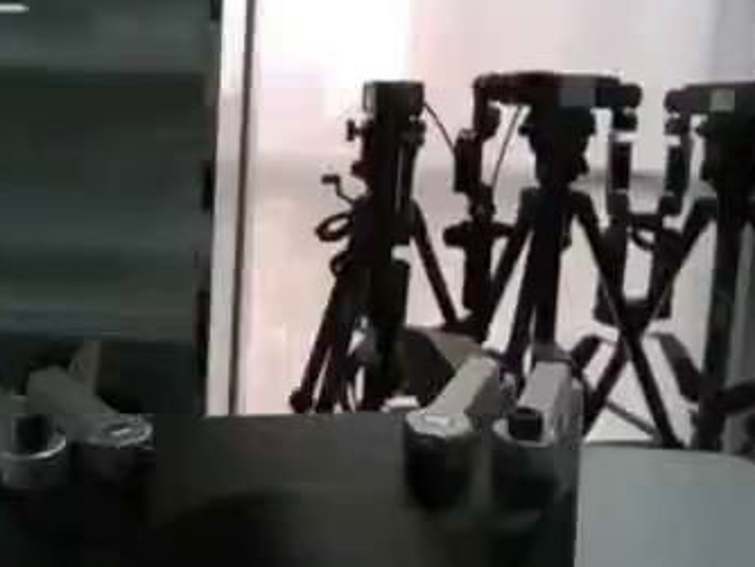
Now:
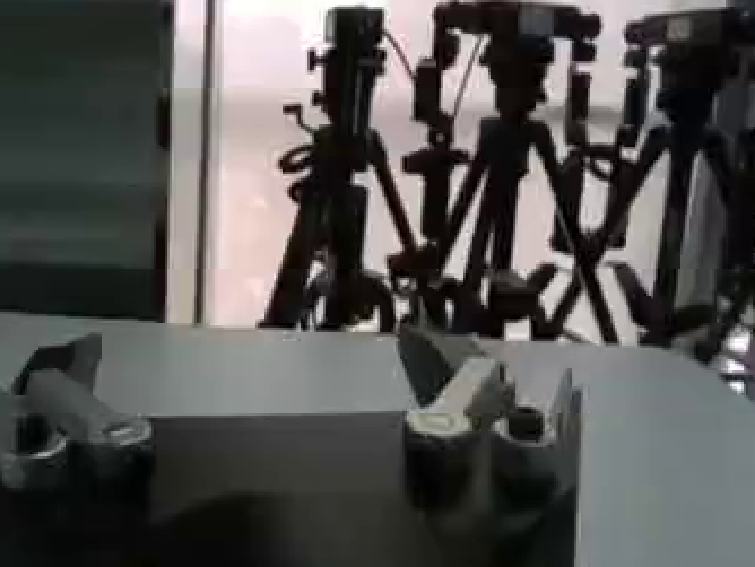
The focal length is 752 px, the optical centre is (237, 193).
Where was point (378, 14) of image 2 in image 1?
[418, 88]
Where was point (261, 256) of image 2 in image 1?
[297, 329]
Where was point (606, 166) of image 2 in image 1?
[650, 235]
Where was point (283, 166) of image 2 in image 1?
[321, 233]
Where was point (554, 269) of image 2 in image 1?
[598, 341]
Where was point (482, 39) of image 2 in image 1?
[521, 110]
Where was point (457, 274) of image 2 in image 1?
[499, 346]
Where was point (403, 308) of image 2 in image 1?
hidden
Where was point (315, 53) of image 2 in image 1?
[354, 123]
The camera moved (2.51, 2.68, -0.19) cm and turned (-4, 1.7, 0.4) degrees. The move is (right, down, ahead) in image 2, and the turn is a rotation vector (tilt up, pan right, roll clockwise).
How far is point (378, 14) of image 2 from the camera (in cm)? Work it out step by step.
Match in image 1: (418, 88)
Lens distortion: small
With the camera's turn undone = (418, 88) rotated by (4, -1.7, -0.4) degrees = (396, 34)
Disparity in y = 34 - 14 = 20 px
Pixels from centre = 34 - 193 = -159 px
Depth = (focal length * move down - pixels from centre * move ahead) / disparity = (752 * 2.68 - (-159) * (-0.19)) / 20 = (2015.36 - 30.21) / 20 = 1985.15 / 20 = 99.3 cm
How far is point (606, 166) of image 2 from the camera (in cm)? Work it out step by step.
Match in image 1: (650, 235)
Lens distortion: small
With the camera's turn undone = (650, 235) rotated by (4, -1.7, -0.4) degrees = (621, 179)
Disparity in x = 621 - 606 = 15 px
Pixels from centre = 621 - 237 = 384 px
Depth = (focal length * move right - pixels from centre * move ahead) / disparity = (752 * 2.51 - 384 * (-0.19)) / 15 = (1887.52 - (-72.96)) / 15 = 1960.48 / 15 = 130.7 cm
